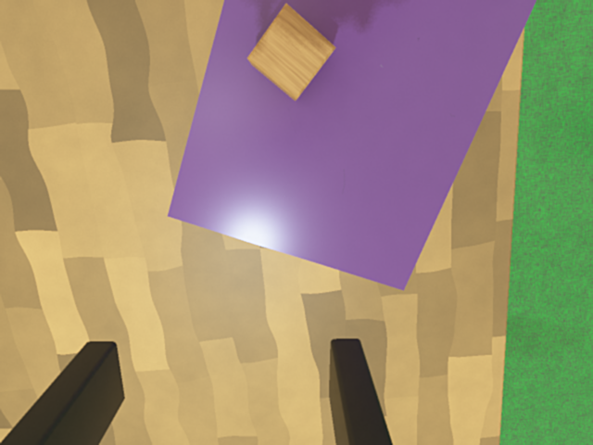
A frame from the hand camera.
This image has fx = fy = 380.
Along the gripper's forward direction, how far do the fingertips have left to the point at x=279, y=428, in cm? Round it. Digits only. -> 24
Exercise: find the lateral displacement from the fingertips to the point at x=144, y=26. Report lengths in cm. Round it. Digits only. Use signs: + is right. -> -9
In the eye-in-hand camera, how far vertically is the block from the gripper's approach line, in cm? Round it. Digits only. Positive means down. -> -9
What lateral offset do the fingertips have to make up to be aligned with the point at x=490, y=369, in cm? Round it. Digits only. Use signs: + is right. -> +21
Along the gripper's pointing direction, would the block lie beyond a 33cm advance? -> Nope.
